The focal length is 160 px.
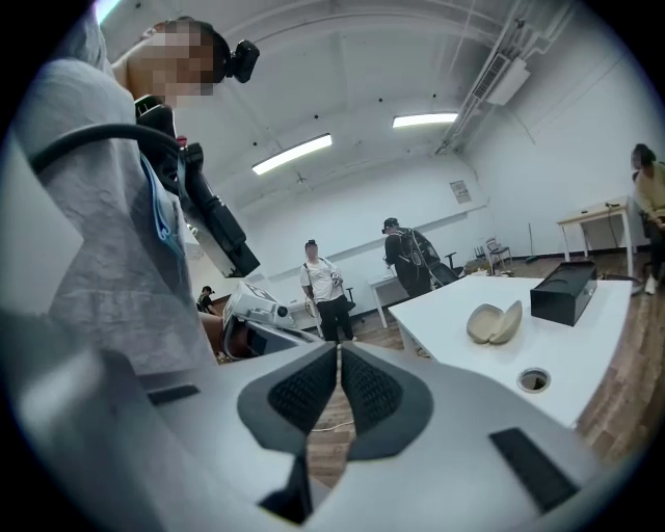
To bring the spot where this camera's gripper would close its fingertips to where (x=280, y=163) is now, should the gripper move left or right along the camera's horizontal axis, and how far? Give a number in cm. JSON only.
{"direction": "left", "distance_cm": 83.6}

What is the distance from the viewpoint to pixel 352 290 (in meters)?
3.094

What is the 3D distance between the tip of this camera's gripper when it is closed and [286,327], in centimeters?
15.0

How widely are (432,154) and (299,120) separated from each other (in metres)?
2.942

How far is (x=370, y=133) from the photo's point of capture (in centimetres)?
232.4

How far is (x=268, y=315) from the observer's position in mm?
219

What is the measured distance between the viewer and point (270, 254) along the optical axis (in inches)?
128.25

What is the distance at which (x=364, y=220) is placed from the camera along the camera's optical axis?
3052 mm

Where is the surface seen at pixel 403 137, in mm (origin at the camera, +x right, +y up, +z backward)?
(1272, 2439, -2475)

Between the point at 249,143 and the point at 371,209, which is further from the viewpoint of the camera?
the point at 371,209

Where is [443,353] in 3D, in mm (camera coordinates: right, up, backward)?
(286, -252, -347)

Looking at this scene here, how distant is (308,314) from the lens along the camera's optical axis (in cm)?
305.5

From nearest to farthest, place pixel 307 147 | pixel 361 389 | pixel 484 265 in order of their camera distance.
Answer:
pixel 361 389
pixel 307 147
pixel 484 265

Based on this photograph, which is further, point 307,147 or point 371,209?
point 371,209

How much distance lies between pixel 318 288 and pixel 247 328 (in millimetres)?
2002

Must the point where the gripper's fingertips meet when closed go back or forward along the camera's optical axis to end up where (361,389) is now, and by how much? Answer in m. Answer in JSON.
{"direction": "back", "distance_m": 0.021}

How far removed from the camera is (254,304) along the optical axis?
8.46 inches

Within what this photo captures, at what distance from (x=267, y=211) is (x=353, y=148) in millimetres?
2259

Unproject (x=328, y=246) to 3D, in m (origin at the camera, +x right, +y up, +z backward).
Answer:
(-0.196, 0.305, -3.125)

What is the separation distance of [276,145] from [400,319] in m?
2.961

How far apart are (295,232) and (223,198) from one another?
5.912 feet

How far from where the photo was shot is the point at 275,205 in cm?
326.0

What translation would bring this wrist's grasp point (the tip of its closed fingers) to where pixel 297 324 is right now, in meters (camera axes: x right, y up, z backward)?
(-0.850, -1.262, -2.993)

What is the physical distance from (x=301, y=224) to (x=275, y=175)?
1148 millimetres

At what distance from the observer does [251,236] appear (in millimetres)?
3319

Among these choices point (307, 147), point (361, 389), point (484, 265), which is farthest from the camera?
point (484, 265)

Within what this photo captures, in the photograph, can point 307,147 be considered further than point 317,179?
No
